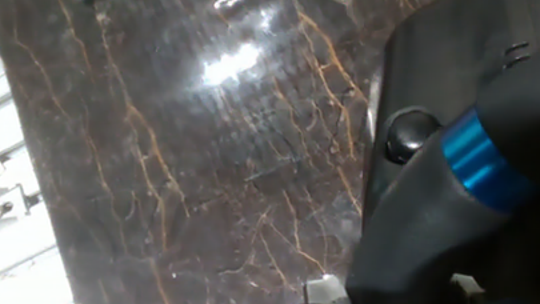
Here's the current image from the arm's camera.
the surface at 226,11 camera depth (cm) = 46
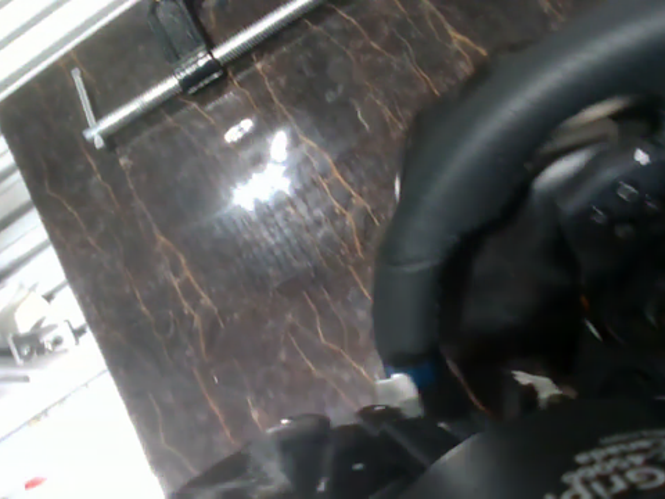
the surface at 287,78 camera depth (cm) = 54
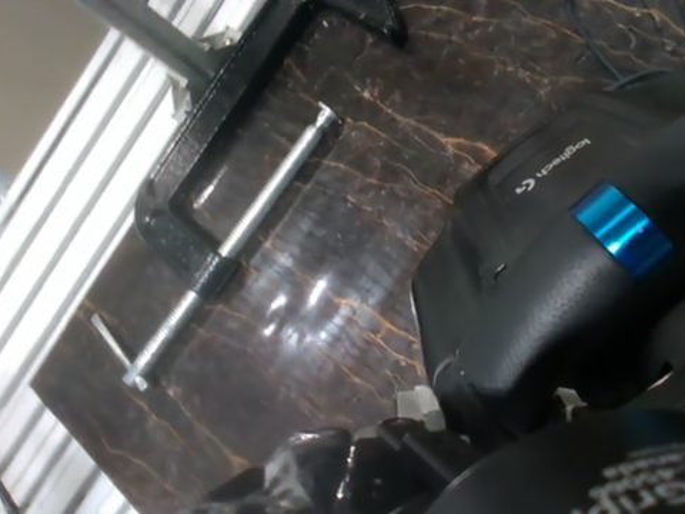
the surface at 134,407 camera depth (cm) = 55
